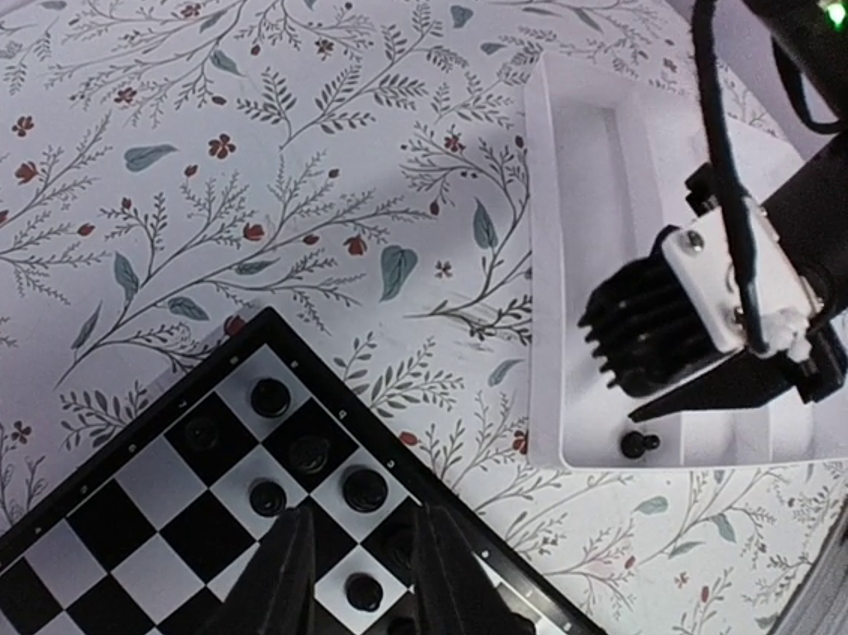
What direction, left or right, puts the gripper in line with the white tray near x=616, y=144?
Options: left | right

right

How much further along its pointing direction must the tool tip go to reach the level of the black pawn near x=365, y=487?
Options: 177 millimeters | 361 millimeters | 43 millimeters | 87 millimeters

87 millimeters

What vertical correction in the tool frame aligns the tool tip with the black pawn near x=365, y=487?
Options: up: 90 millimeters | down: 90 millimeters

down: 90 millimeters

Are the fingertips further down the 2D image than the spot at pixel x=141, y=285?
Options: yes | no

yes

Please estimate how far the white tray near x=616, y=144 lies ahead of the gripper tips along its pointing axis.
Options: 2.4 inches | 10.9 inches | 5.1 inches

10.9 inches

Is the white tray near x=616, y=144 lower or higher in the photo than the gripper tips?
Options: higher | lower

higher

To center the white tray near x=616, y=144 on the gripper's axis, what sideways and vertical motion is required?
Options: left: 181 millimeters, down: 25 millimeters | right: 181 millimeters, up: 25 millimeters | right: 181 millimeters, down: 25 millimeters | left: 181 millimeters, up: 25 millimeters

right: 181 millimeters, up: 25 millimeters

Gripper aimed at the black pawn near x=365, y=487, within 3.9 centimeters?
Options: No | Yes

No

